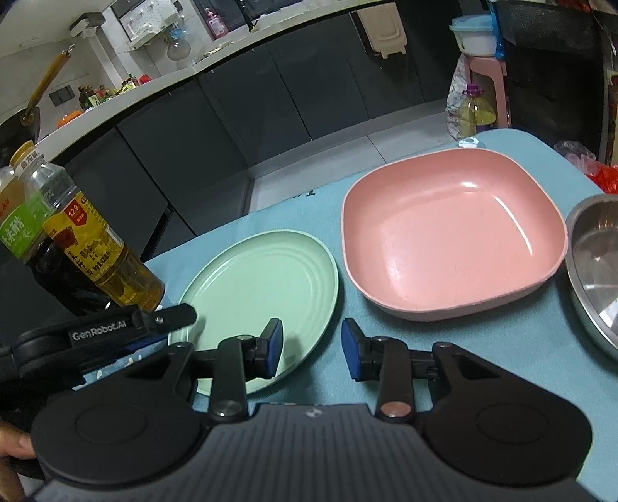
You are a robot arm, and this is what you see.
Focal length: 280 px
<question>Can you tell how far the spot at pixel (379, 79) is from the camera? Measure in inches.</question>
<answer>49.4 inches</answer>
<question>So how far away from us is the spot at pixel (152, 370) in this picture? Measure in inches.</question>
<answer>2.8 inches</answer>
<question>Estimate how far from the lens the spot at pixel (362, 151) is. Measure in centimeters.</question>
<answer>138.8 centimeters</answer>
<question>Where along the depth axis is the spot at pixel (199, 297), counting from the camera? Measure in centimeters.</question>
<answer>23.9 centimeters</answer>
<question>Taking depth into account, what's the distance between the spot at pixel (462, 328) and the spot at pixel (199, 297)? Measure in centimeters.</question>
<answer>20.7 centimeters</answer>
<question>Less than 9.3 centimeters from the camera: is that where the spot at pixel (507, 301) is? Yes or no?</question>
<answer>no</answer>
